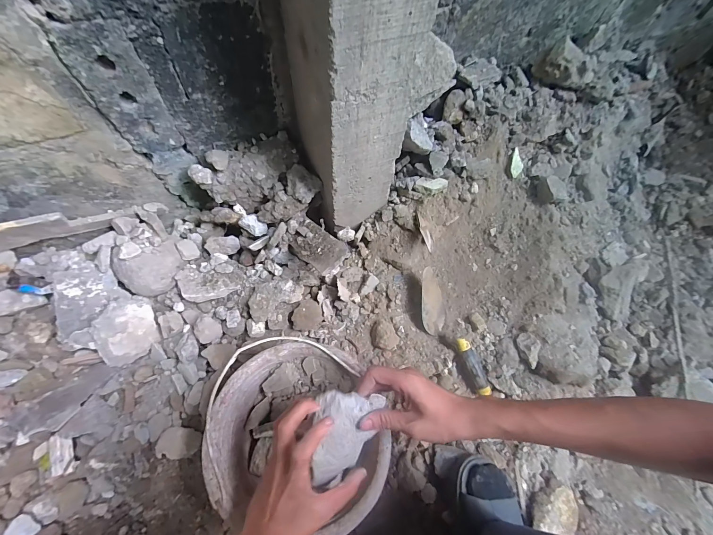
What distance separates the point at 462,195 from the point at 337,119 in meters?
0.33

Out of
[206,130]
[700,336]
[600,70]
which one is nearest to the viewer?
[206,130]

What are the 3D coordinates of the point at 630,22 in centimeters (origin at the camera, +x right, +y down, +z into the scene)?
(58.1, -51.8, 64.3)

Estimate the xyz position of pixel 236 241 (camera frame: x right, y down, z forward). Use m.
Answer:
(-0.241, -0.053, 0.608)

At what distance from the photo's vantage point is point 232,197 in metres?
0.56

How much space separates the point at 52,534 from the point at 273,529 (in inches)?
17.64

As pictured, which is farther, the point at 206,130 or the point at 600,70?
the point at 600,70

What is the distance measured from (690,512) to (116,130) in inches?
45.72

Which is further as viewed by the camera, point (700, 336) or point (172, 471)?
point (700, 336)

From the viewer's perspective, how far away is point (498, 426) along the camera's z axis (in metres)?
0.31

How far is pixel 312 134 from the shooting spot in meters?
0.51

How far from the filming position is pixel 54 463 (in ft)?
1.64

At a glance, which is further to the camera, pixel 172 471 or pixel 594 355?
pixel 594 355

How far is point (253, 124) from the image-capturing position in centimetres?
53.7

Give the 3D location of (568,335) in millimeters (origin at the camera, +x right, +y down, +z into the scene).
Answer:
(419, 134, 599)

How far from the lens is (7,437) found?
51.4 cm

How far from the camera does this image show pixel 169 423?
0.52 meters

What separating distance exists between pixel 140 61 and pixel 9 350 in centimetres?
52.3

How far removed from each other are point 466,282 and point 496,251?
9.1 cm

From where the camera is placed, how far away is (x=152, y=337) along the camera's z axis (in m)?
0.56

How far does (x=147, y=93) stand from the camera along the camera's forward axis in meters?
0.42

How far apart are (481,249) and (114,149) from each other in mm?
682

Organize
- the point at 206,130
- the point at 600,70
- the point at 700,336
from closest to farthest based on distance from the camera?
the point at 206,130 < the point at 600,70 < the point at 700,336
